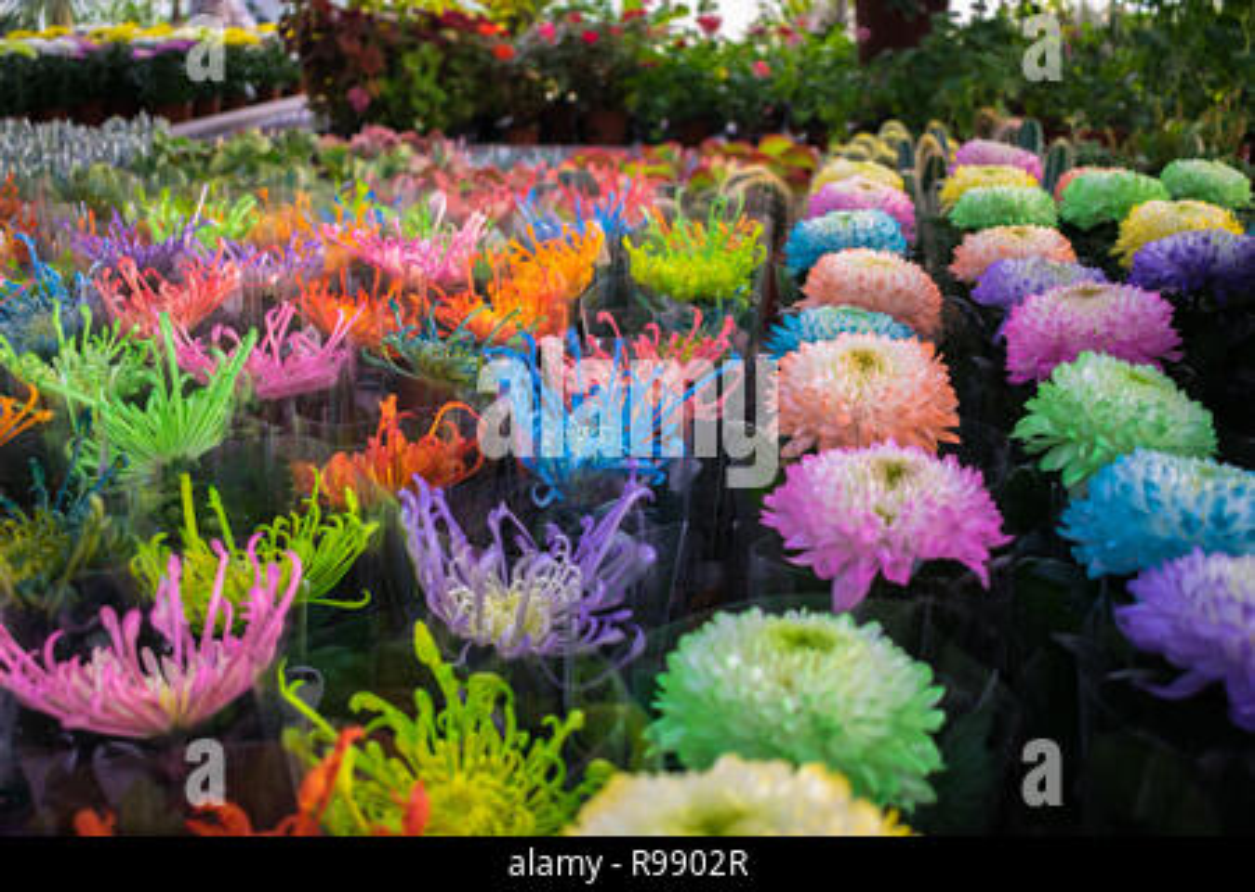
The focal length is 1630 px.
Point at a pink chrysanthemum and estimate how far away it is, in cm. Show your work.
Position in the image: (882, 517)
Endpoints: (762, 517), (999, 517)
Size in the image = 999 - 762 = 237 px
True size ~ 12.6 cm
Distance = focal length * true size / size in the image = 1630 * 12.6 / 237 = 86.7 cm
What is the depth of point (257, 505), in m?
1.027
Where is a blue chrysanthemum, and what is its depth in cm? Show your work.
Position in the image: (829, 327)
Endpoints: (768, 335), (907, 327)
Size in the image = sqrt((907 - 768)**2 + (335 - 327)**2) = 139 px
True size ~ 10.4 cm
Distance = focal length * true size / size in the image = 1630 * 10.4 / 139 = 122.0 cm
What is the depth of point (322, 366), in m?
1.142
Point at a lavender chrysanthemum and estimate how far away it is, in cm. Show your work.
Position in the image: (528, 578)
Endpoints: (411, 556), (626, 595)
Size in the image = sqrt((626 - 411)**2 + (595 - 556)**2) = 219 px
True size ~ 12.0 cm
Distance = focal length * true size / size in the image = 1630 * 12.0 / 219 = 89.3 cm
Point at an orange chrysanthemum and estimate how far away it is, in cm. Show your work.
Position in the image: (397, 458)
Endpoints: (299, 486), (472, 439)
Size in the image = sqrt((472 - 299)**2 + (486 - 439)**2) = 179 px
True size ~ 11.4 cm
Distance = focal length * true size / size in the image = 1630 * 11.4 / 179 = 103.8 cm
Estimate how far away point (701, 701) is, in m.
0.752
